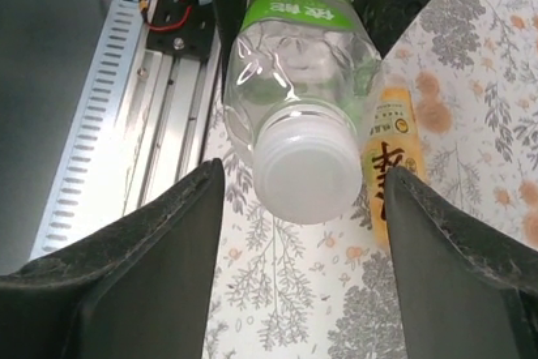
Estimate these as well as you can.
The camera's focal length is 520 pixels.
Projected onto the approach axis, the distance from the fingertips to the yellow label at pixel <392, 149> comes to 219 millimetres.
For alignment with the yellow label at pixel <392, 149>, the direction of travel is right.
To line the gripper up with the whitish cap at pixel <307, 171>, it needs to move 1 millimetre right.
